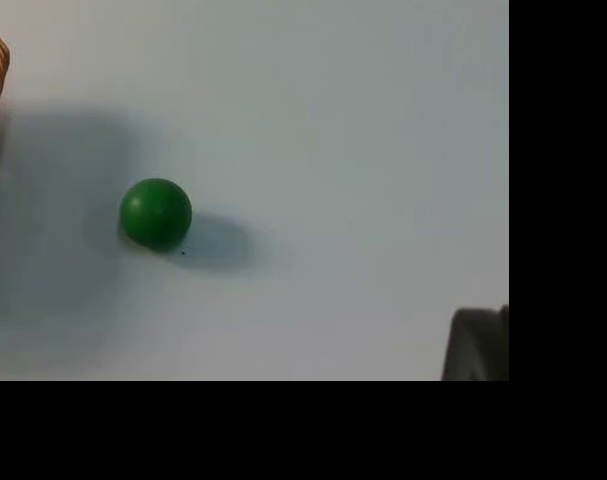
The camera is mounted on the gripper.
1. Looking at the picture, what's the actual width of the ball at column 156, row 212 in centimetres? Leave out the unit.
4
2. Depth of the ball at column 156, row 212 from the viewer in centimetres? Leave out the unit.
43
